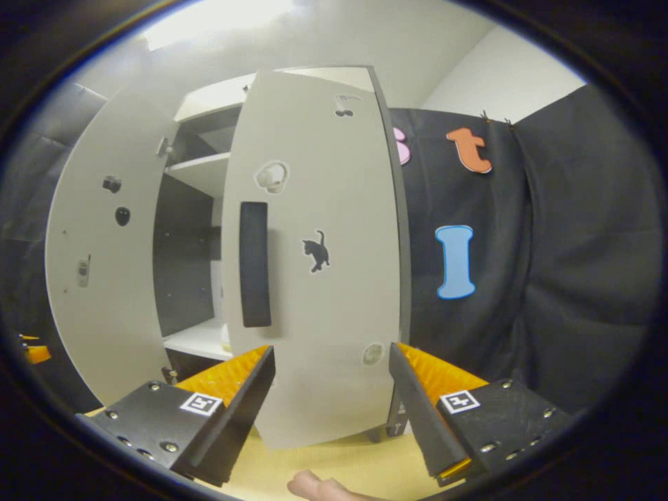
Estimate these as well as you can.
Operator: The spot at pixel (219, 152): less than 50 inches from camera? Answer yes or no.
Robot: Yes.
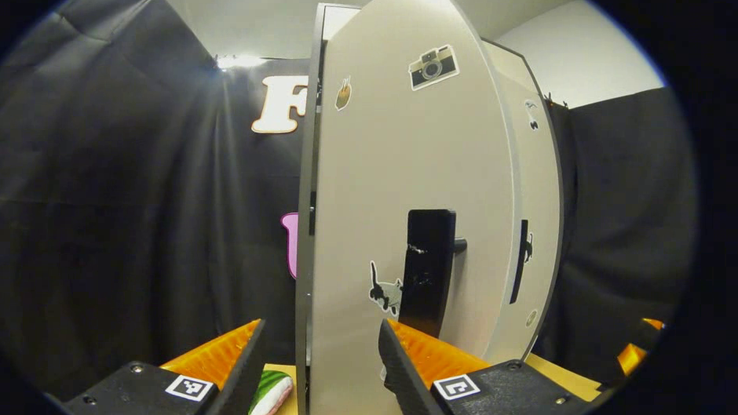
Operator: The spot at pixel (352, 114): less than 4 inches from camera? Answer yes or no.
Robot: No.
